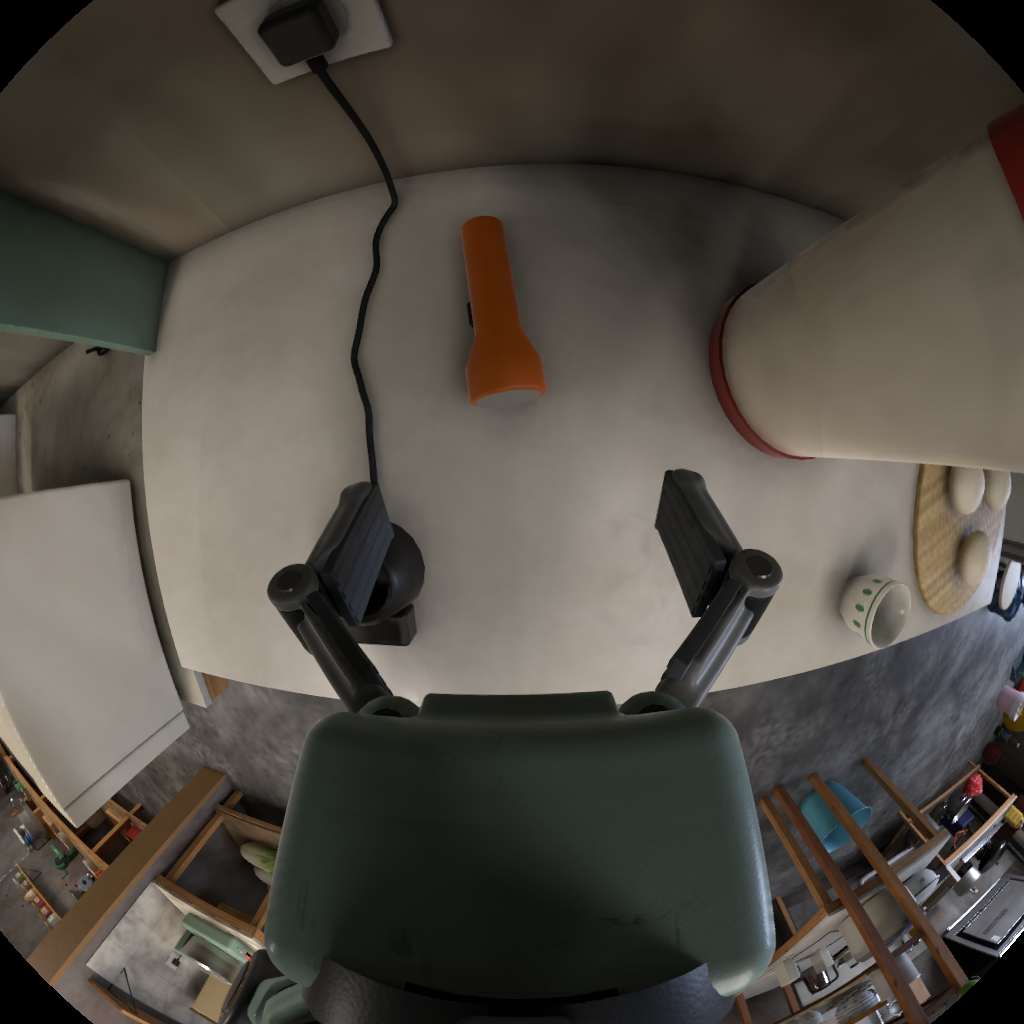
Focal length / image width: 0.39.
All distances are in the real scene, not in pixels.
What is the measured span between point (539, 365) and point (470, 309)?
0.230 ft

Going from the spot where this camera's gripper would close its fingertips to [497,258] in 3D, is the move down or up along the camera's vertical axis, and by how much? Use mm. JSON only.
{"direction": "up", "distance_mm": 179}

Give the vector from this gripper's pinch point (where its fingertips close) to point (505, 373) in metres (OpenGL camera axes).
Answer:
(-0.008, 0.084, -0.104)

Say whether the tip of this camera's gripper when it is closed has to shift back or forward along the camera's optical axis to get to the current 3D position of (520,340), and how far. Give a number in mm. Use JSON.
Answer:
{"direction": "forward", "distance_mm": 111}

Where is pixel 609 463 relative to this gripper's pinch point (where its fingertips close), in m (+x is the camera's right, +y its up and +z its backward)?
(0.072, 0.034, -0.163)

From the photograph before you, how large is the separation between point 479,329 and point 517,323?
27 mm

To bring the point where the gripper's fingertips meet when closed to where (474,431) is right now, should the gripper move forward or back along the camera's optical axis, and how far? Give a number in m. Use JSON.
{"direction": "forward", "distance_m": 0.164}

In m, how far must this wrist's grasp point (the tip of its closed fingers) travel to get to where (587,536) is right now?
0.18

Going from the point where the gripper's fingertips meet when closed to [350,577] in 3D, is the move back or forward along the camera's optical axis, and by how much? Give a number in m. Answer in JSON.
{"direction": "back", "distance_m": 0.030}

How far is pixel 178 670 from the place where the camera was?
38.4cm

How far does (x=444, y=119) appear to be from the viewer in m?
0.20

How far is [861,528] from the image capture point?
0.969ft

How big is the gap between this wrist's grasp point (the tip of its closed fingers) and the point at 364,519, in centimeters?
5.3

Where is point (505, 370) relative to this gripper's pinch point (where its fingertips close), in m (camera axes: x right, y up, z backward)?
(-0.008, 0.086, -0.104)

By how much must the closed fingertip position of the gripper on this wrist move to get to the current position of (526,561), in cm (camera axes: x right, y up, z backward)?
(0.8, -4.2, -17.7)

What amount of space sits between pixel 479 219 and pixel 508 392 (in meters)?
0.14

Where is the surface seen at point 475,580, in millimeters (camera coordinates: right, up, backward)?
(-29, -55, -317)

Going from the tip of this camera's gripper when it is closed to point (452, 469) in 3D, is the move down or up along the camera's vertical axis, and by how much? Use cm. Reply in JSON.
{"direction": "up", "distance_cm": 3.0}

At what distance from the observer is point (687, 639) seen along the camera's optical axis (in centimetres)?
7.7

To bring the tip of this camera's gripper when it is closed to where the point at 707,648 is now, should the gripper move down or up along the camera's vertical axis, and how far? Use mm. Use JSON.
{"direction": "down", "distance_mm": 32}
